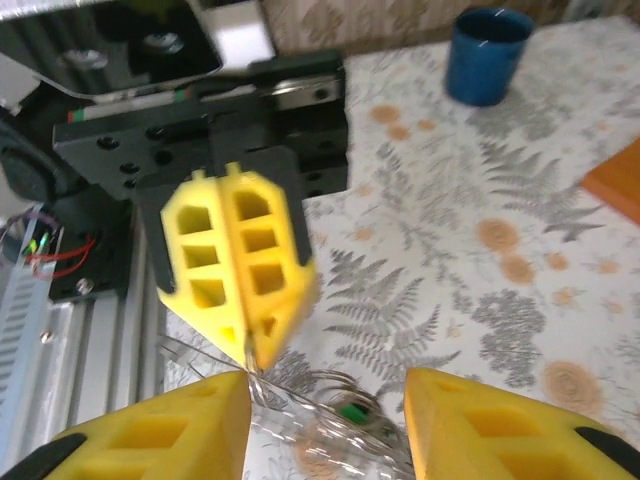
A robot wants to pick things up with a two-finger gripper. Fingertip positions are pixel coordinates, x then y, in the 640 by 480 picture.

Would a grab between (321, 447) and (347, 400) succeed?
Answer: Yes

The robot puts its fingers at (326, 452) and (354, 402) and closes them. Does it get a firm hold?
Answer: Yes

